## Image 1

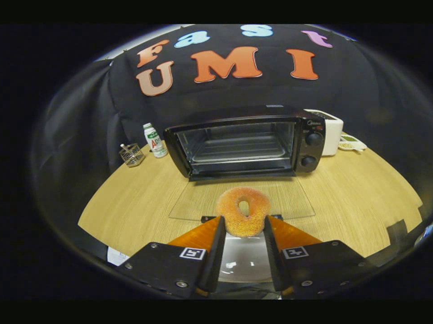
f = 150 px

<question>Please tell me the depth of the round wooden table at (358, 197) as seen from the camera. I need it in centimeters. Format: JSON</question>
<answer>{"estimate_cm": 21.2}</answer>
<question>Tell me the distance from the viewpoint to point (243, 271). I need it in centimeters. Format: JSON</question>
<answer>{"estimate_cm": 15.8}</answer>
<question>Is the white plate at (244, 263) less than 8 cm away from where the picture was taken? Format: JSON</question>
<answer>{"estimate": false}</answer>
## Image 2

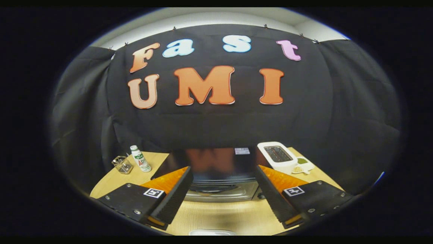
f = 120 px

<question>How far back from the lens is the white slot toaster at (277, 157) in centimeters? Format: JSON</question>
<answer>{"estimate_cm": 46.0}</answer>
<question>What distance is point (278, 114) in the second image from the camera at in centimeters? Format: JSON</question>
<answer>{"estimate_cm": 81.1}</answer>
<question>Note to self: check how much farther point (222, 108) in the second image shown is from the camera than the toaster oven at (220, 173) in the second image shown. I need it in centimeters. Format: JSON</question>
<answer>{"estimate_cm": 51.7}</answer>
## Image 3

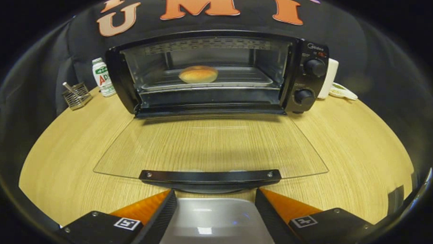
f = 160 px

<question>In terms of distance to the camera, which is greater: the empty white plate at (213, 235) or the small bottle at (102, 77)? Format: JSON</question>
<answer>{"estimate": "small bottle"}</answer>
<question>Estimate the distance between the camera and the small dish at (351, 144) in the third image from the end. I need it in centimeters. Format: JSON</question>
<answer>{"estimate_cm": 42.0}</answer>
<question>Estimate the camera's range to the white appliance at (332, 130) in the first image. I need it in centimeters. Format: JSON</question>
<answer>{"estimate_cm": 34.2}</answer>
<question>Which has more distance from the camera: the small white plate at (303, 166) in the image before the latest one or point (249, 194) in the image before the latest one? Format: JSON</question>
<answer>{"estimate": "small white plate at (303, 166) in the image before the latest one"}</answer>
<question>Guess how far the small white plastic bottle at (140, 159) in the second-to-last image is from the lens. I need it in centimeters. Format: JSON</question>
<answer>{"estimate_cm": 53.9}</answer>
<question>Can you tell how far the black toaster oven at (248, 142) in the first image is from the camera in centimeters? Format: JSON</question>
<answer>{"estimate_cm": 45.7}</answer>
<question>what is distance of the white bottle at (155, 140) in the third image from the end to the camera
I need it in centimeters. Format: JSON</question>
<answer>{"estimate_cm": 65.4}</answer>
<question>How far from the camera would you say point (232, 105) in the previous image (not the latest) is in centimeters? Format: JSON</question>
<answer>{"estimate_cm": 82.7}</answer>
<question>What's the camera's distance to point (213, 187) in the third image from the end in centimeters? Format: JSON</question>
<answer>{"estimate_cm": 37.4}</answer>
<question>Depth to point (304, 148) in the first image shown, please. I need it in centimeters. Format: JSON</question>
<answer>{"estimate_cm": 28.0}</answer>
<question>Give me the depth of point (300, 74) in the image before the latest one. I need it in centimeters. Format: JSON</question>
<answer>{"estimate_cm": 72.1}</answer>
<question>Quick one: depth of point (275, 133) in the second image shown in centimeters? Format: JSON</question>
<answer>{"estimate_cm": 84.7}</answer>
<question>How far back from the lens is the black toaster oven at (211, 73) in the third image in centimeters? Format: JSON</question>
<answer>{"estimate_cm": 26.5}</answer>
